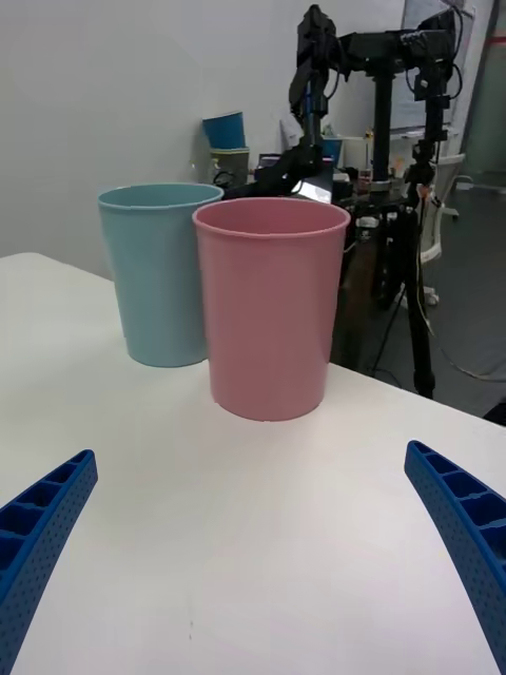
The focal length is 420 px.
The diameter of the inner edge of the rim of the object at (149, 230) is 15.3 cm.
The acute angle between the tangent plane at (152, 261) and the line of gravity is 2°.
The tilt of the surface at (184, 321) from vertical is 1°.
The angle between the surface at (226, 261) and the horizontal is 87°.
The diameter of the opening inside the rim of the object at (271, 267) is 15.3 cm.
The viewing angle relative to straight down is 60°.
